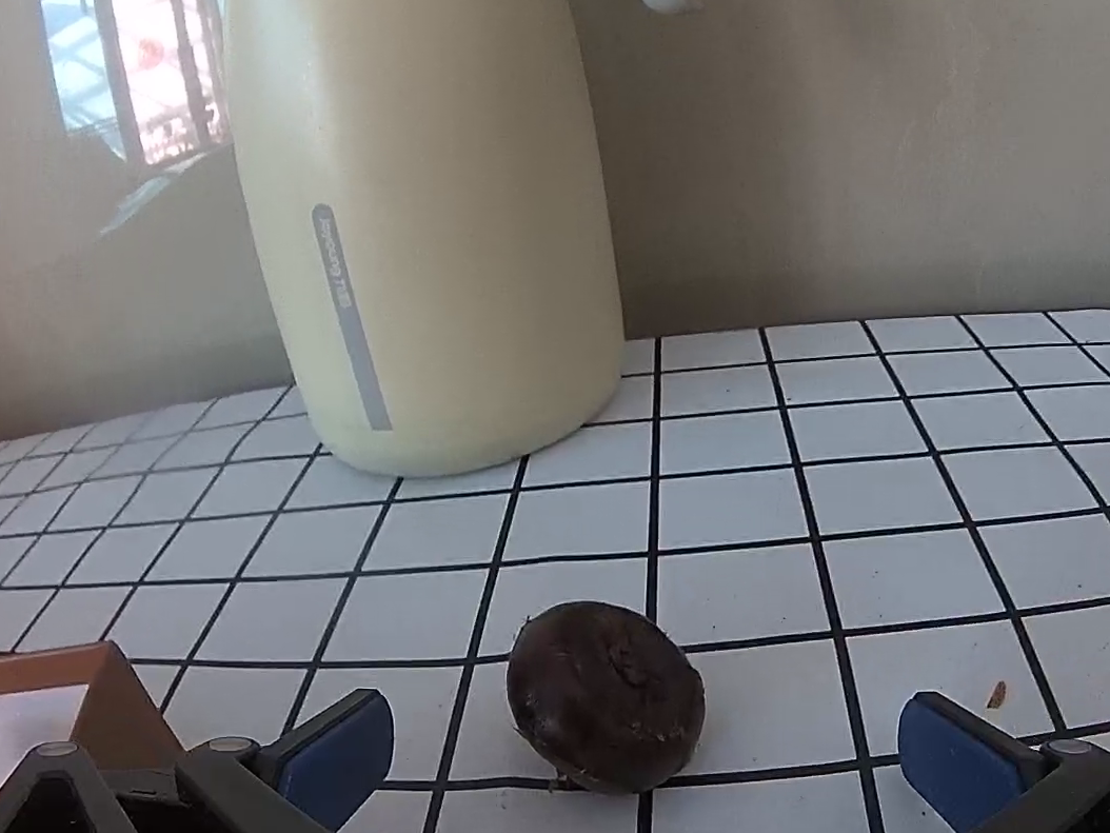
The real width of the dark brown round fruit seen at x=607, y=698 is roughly 4.4cm.
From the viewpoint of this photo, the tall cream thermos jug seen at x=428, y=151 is 21.7cm away.
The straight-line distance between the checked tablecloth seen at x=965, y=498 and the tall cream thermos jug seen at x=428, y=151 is 19.8cm.
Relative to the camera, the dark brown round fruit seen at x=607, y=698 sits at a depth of 14.9cm.
